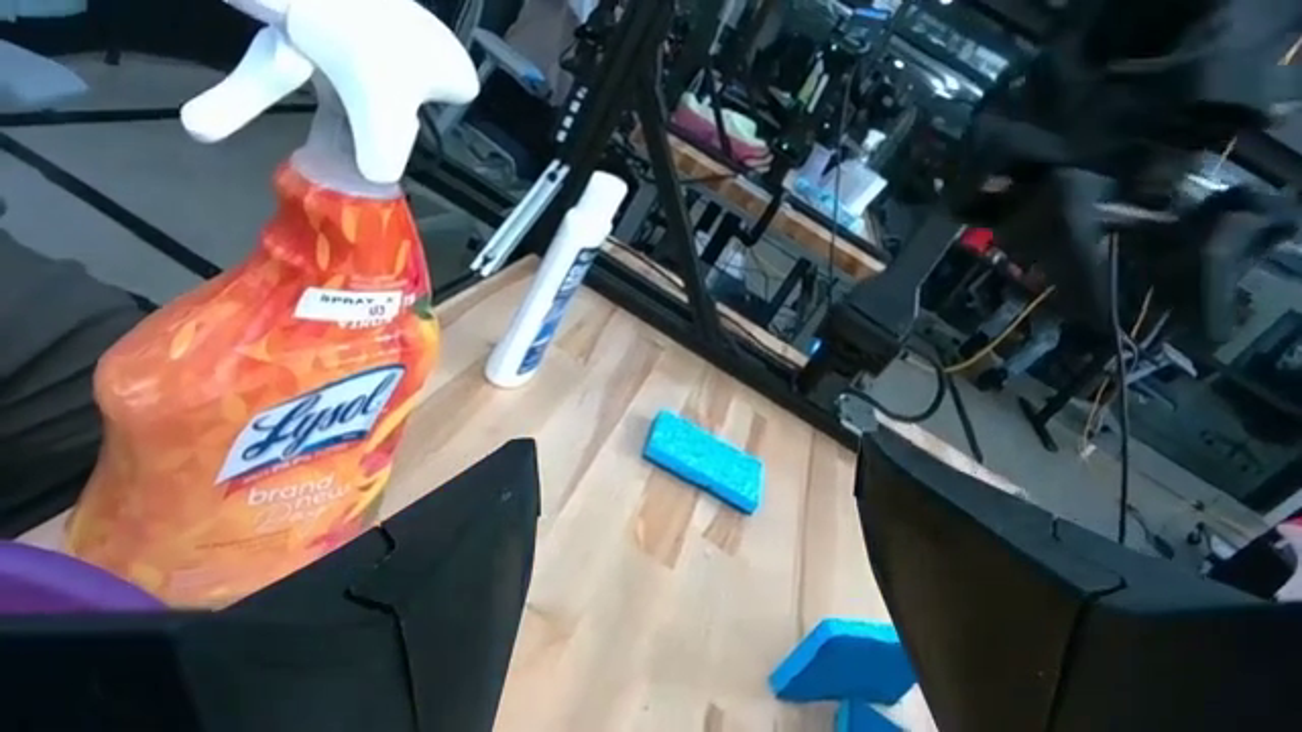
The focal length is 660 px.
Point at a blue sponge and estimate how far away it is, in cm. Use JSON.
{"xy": [725, 470], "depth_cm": 55.3}
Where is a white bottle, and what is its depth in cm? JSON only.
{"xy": [590, 220], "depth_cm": 46.9}
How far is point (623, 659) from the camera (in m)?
0.38
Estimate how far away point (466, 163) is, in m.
0.81
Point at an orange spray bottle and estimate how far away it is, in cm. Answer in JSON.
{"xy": [259, 385], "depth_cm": 23.5}
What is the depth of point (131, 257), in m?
1.67
